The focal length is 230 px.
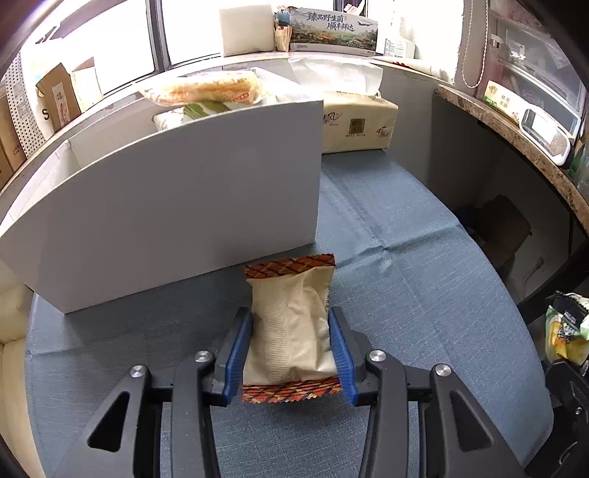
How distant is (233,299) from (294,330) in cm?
6.9

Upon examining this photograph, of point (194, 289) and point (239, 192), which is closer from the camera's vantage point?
point (239, 192)

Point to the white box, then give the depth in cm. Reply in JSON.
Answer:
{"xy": [177, 206], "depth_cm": 11.8}

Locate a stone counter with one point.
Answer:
[515, 136]

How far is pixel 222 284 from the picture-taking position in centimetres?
17.2

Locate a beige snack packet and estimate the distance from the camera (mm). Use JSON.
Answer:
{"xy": [295, 291], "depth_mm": 121}

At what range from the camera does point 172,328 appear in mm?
149

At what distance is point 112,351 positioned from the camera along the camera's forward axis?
133mm

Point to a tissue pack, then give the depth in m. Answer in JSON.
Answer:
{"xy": [357, 125], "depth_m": 0.254}

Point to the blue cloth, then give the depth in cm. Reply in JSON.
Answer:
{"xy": [405, 279], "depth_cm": 16.9}

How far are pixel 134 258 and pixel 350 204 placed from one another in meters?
0.20

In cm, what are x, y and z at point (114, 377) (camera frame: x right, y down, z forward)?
(-14.1, 9.8, 12.0)

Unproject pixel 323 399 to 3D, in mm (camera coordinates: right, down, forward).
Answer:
(21, 91, 121)

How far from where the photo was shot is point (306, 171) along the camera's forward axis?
131 mm

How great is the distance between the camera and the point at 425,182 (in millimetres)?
597

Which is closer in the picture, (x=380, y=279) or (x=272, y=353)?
(x=272, y=353)

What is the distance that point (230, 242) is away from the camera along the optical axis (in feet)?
0.52

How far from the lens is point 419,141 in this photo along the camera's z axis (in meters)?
0.46

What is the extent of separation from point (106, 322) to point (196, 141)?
176 millimetres

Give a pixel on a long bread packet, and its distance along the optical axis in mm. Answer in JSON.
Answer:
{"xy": [206, 90], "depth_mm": 111}

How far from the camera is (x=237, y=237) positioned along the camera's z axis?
15.6cm

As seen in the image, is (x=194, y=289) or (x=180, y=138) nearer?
(x=180, y=138)

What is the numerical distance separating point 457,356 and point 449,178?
744 millimetres
